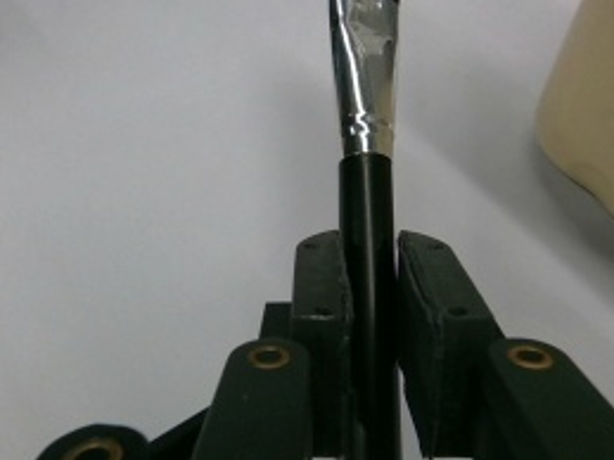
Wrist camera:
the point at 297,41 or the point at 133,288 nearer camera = The point at 133,288
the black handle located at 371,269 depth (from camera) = 8.9 centimeters
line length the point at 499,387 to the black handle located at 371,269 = 3.2 centimeters
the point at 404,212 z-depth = 16.3 centimeters
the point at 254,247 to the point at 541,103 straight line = 10.1 centimeters
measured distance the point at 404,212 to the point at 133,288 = 8.7 centimeters
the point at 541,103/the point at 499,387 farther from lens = The point at 541,103
